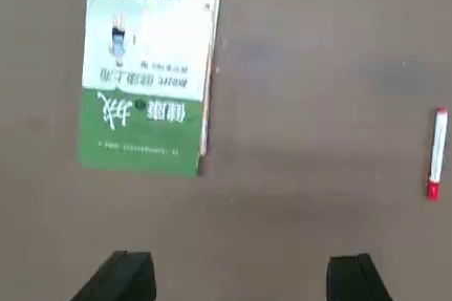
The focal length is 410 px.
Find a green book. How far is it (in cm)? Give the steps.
Position in the image: (148, 34)
Endpoints: (83, 71), (207, 83)
Span in the image = √((207 - 83)² + (83 - 71)²) = 125 px
Real span ≈ 17.8 cm
Distance = focal length · real span / span in the image = 410 · 17.8 / 125 = 58.4 cm
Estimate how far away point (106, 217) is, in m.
0.639
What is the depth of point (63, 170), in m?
0.629
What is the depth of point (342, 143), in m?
0.624
